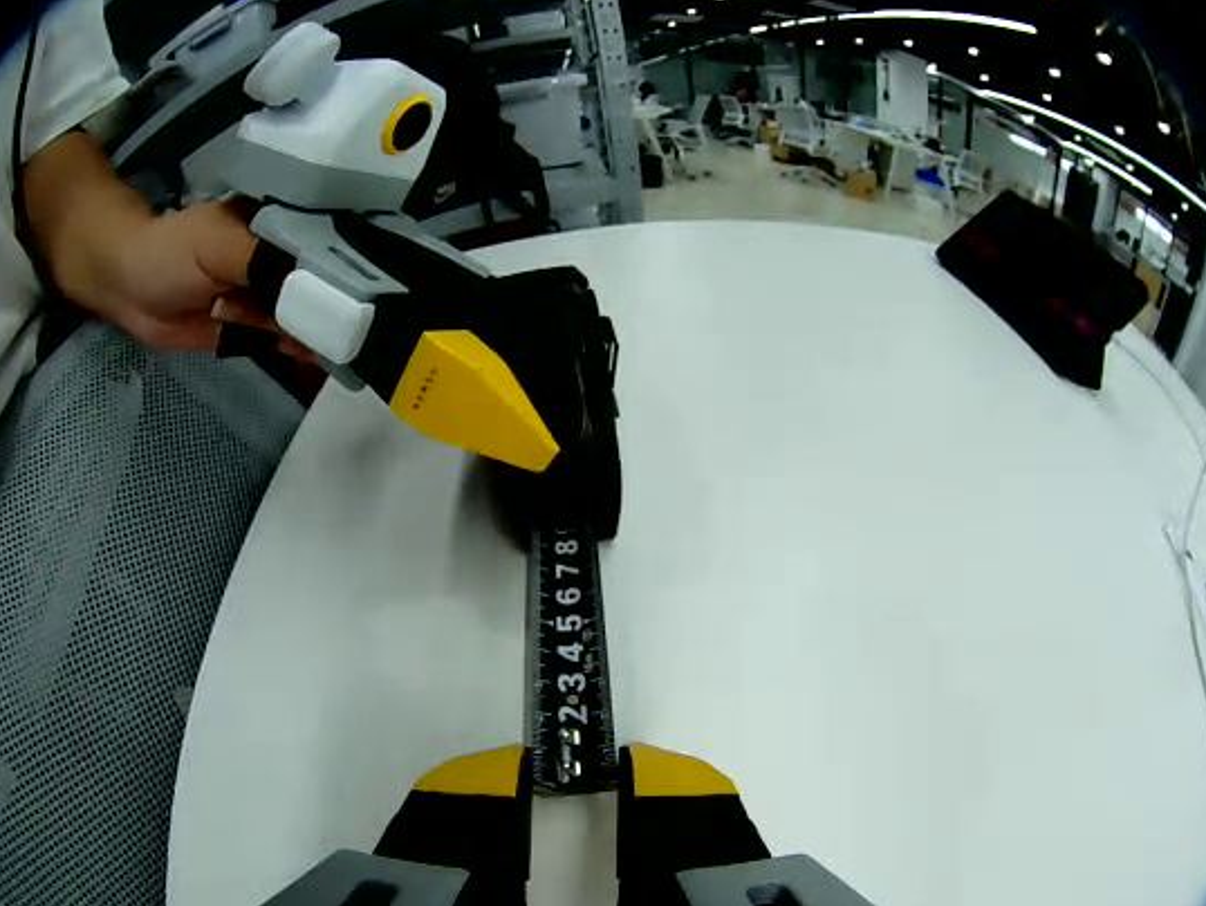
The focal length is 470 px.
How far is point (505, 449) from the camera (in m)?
0.141
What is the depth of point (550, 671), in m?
0.125
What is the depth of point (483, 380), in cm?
13.1
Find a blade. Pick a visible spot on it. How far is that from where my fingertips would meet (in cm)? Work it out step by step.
Where the fingertips would meet: at (590, 726), depth ≈ 12.5 cm
Blade: at (570, 638), depth ≈ 13.3 cm
Forward = object depth - fingertip depth = 13.3 - 12.5 = 0.8 cm
Right of the fingertips ≈ -0.6 cm
Down from the fingertips ≈ -2.5 cm
Total distance = sqrt(forward^2 + right^2 + down^2) = sqrt(0.8^2 + (-0.6)^2 + (-2.5)^2) = 2.7 cm
